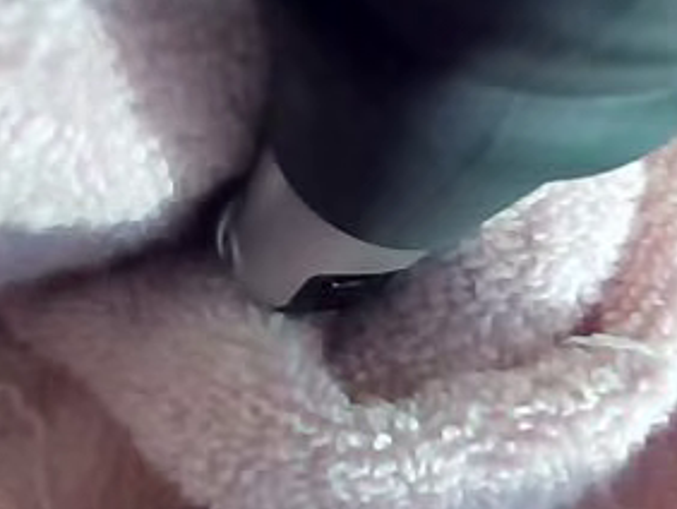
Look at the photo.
<question>depth of pixel <49, 13>
Give it in centimetres. No need to be exact. Just the number.</question>
<answer>7</answer>
<question>Would pixel <70, 178> be more than 4 centimetres from the camera in this shot?</question>
<answer>yes</answer>
<question>Judging from the image, how far is pixel <654, 399> from pixel <404, 454>, in centimetres? No need to be exact. Just the number.</question>
<answer>3</answer>
<question>How far from the camera would you say pixel <666, 344> is, in centimetres? No need to be exact. Just the number.</question>
<answer>9</answer>
<question>is pixel <570, 430> further away than 5 centimetres from cam</question>
<answer>yes</answer>
<question>Pixel <654, 399> closer than 13 centimetres to the lens?</question>
<answer>yes</answer>
<question>In this photo, does pixel <284, 447> lie less than 10 centimetres from the point the shot was taken from?</question>
<answer>yes</answer>
<question>Pixel <404, 454> — depth, in centimetres? No need to be exact. Just the number.</question>
<answer>8</answer>
